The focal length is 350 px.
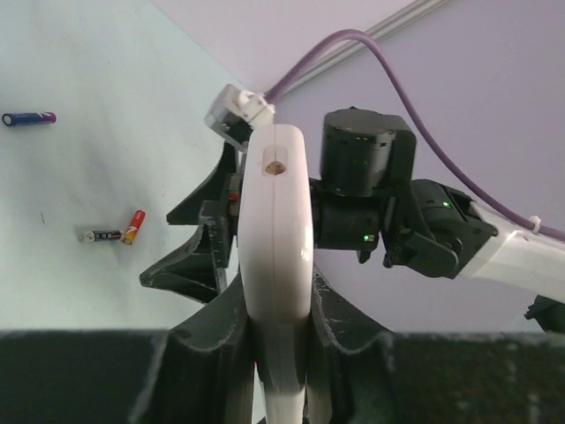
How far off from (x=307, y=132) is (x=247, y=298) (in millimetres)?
901

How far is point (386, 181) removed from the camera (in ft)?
0.893

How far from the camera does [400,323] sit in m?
0.804

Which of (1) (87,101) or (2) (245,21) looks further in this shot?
(2) (245,21)

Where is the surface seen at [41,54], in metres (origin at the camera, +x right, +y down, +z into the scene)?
(-0.243, -0.159, 0.339)

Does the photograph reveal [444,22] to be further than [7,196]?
Yes

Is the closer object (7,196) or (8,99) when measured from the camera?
(7,196)

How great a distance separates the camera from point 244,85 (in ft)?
3.059

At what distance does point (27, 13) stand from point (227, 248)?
1.072 ft

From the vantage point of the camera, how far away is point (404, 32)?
34.23 inches

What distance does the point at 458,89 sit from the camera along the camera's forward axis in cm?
80.4

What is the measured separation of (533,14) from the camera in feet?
2.490

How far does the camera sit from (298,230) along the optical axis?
77 mm

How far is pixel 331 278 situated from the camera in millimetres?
876

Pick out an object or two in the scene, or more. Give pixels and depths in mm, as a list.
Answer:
- remote (276, 221): 76 mm
- purple-blue battery (29, 117): 288 mm

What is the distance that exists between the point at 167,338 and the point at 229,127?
216 millimetres

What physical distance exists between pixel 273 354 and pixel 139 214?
306mm

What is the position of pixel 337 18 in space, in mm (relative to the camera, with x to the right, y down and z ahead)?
(125, -473, 823)
